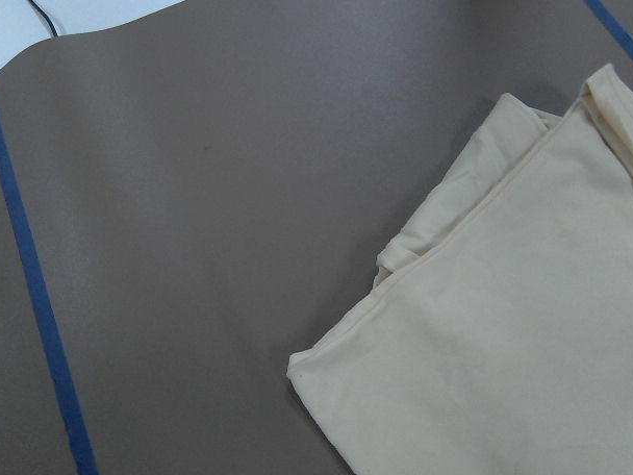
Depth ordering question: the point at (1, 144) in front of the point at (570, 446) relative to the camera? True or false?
false
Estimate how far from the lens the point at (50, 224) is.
29.4 cm
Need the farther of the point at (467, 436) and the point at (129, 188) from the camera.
the point at (129, 188)
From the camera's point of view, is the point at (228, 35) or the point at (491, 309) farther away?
the point at (228, 35)
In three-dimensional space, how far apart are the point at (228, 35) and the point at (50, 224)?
16.9 cm
